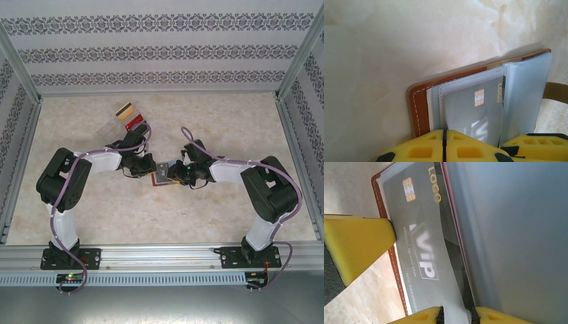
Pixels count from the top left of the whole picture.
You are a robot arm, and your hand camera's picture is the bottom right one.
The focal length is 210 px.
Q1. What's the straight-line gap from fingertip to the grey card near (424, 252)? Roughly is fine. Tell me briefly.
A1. The distance separating the grey card near (424, 252) from the fingertips is 4 centimetres.

